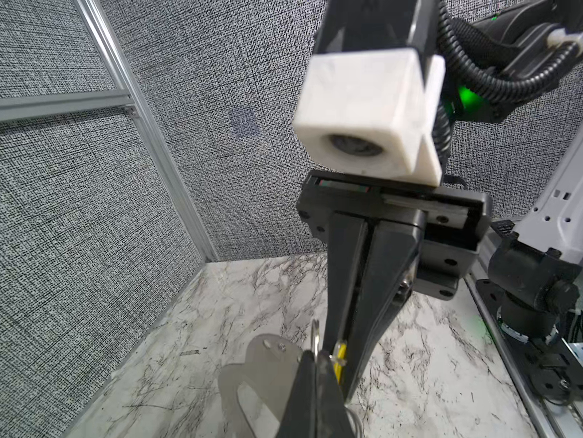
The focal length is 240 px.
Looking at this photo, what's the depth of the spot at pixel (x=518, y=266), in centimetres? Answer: 29.5cm
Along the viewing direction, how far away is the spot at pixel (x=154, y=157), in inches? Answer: 28.6in
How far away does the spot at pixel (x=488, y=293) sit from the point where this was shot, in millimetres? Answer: 410mm
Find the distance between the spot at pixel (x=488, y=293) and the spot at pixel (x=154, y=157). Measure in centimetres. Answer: 85.3cm
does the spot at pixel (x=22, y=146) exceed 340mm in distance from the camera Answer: Yes
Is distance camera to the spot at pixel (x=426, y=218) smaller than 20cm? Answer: Yes
